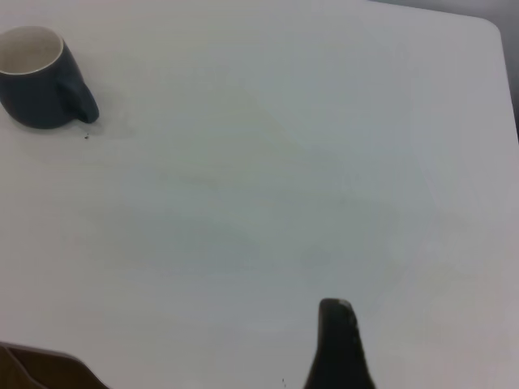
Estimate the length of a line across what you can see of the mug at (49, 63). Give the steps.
Physical size ≈ 10.9 cm
Edge pixels: (49, 29), (49, 128)
Size in pixels = 128 - 29 = 99 px
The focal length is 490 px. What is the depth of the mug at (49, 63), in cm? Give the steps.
Distance = focal length × physical size / size in pixels = 490 × 10.9 / 99 = 53.9 cm
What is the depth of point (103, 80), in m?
0.628
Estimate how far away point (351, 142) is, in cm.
59.7
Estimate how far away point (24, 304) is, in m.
0.473
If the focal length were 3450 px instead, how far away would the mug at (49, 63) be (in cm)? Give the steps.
Distance = focal length × physical size / size in pixels = 3450 × 10.9 / 99 = 379.8 cm
